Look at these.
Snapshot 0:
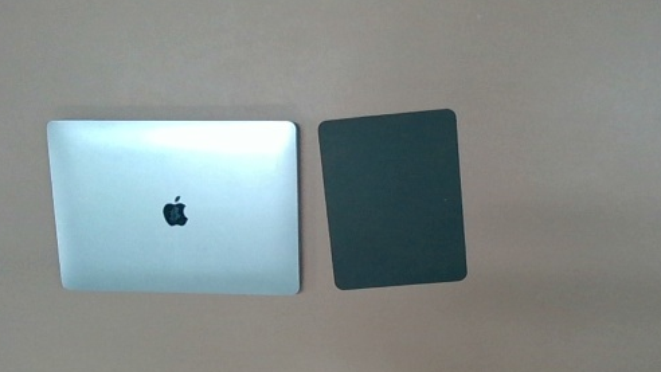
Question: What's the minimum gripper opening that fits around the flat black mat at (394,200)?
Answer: 16.3 cm

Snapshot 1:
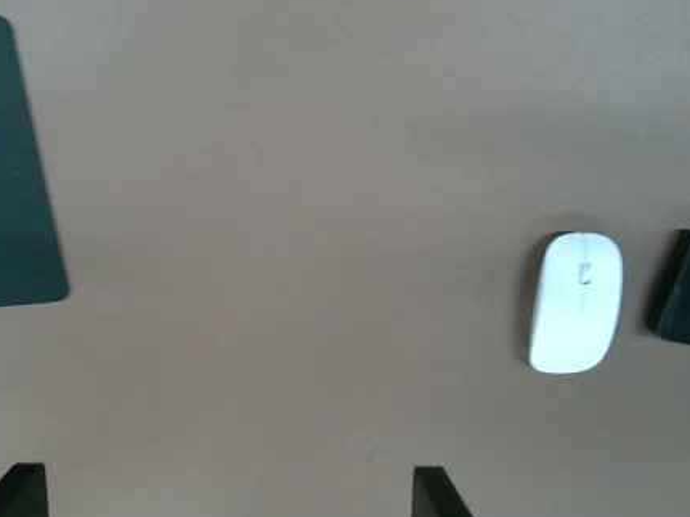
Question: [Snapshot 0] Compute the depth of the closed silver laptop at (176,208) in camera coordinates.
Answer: 63.5 cm

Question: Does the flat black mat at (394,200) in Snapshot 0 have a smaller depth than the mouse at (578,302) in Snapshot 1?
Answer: no

